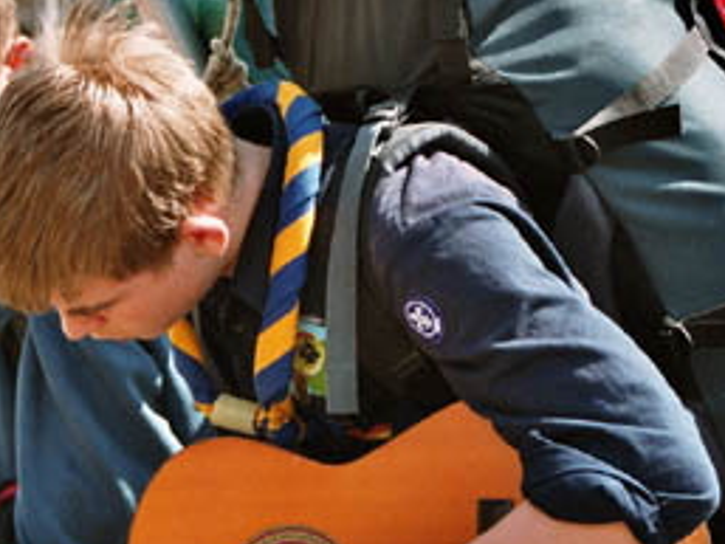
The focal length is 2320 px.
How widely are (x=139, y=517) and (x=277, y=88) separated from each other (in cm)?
48

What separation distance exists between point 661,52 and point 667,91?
1.8 inches

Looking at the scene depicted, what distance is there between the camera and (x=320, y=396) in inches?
87.0

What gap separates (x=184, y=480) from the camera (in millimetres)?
2384

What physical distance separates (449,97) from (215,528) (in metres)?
0.51

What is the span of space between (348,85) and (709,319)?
1.47 feet

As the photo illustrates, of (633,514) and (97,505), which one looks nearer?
(633,514)

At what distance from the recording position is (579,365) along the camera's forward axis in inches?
78.8

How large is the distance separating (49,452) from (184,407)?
17 cm

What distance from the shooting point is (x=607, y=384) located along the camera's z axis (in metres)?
2.01

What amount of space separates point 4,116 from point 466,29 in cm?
45

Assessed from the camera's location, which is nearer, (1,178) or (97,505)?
(1,178)

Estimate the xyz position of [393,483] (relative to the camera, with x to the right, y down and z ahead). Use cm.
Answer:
(3, 20, 223)

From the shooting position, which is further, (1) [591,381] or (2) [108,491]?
(2) [108,491]

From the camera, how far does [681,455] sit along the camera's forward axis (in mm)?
2028

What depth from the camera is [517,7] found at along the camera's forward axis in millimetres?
2240

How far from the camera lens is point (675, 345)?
2169 mm

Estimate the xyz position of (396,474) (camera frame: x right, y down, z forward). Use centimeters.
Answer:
(3, 19, 223)

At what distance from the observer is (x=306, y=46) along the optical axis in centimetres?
240

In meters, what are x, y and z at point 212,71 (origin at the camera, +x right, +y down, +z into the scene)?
(-0.17, -0.23, 2.62)

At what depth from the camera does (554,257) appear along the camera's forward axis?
2.07 metres
